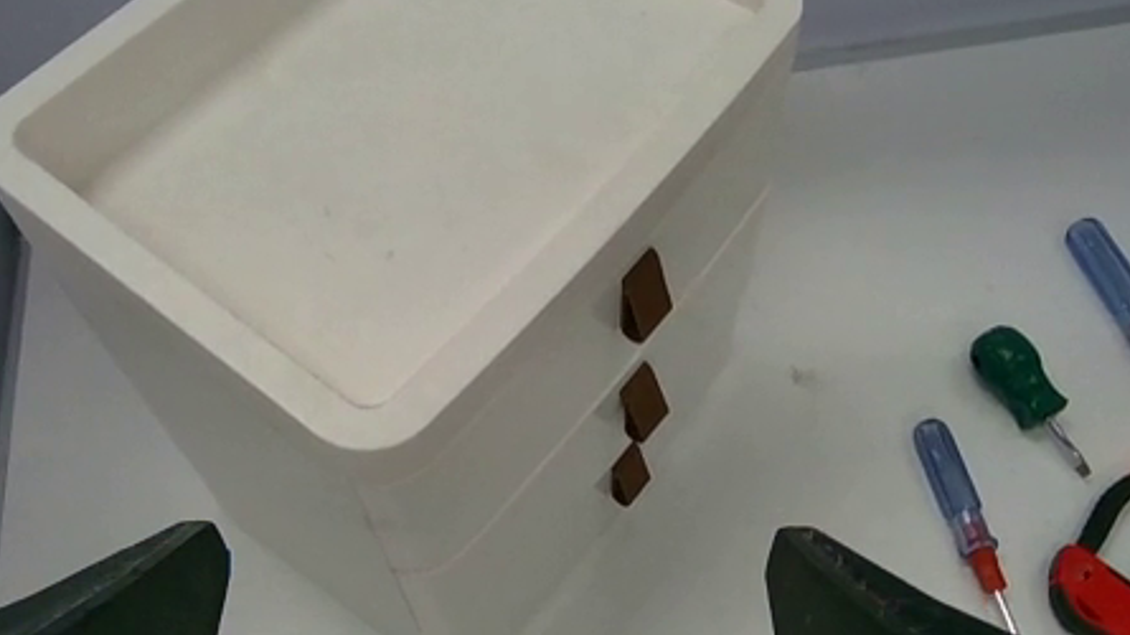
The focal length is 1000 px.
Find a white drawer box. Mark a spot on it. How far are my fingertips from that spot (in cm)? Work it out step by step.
Where the fingertips would meet: pixel (493, 547), depth ≈ 14.9 cm
White drawer box: pixel (346, 186), depth ≈ 36.0 cm
Forward = object depth − fingertip depth = 36.0 − 14.9 = 21.1 cm
Right of the fingertips ≈ -6.1 cm
Down from the fingertips ≈ -10.7 cm
Total distance = √(forward² + right² + down²) = √(21.1² + (-6.1)² + (-10.7)²) = 24.4 cm
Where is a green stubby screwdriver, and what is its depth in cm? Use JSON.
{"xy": [1006, 359], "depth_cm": 55.5}
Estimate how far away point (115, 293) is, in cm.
33.3
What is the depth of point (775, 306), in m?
0.615
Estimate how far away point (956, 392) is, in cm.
57.8
